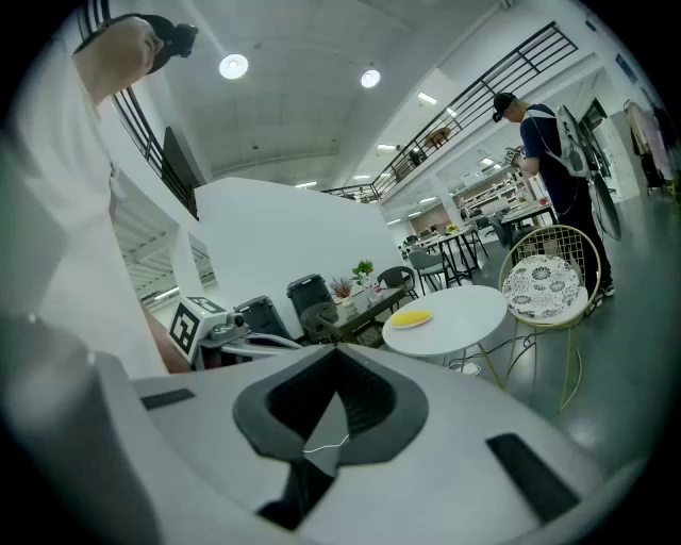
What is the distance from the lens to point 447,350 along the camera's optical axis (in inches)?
14.30

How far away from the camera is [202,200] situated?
98.68 inches

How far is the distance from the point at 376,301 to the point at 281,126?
5.71m

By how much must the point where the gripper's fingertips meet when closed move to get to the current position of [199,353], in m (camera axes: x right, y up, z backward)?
(-0.157, -0.045, -0.034)

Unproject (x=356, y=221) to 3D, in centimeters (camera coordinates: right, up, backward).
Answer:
(38.5, 111.0, -357.4)

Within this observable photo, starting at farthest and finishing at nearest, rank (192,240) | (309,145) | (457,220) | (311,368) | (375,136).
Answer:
(309,145)
(375,136)
(457,220)
(192,240)
(311,368)

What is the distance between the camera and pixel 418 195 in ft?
15.65

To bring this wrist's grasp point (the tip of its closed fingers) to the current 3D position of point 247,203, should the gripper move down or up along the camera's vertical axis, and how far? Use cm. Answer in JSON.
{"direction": "up", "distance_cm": 136.9}

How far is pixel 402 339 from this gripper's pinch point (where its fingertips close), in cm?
52.4

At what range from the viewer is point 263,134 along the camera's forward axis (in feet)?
12.53

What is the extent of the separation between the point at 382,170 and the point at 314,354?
23.079 feet

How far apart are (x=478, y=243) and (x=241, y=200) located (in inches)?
206.61

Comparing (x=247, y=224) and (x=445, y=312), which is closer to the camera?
(x=445, y=312)

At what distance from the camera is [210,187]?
102.08 inches

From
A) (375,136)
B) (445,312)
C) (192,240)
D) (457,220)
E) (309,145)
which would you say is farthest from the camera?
(309,145)

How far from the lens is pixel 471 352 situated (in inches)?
38.42

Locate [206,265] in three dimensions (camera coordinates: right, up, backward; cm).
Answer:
(-314.6, 11.8, -317.9)

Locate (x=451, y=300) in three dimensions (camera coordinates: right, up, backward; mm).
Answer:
(492, -133, -623)

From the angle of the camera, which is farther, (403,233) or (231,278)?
(403,233)

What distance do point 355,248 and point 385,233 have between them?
0.99m

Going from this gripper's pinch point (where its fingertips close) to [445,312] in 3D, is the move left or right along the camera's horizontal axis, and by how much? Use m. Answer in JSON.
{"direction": "right", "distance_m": 0.425}

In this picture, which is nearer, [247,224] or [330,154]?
[247,224]

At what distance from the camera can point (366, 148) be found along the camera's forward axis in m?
4.78

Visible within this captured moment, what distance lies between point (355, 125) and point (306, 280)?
18.443 feet

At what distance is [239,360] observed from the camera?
0.533 feet

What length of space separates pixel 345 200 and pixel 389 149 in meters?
3.43

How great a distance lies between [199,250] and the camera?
2.56 m
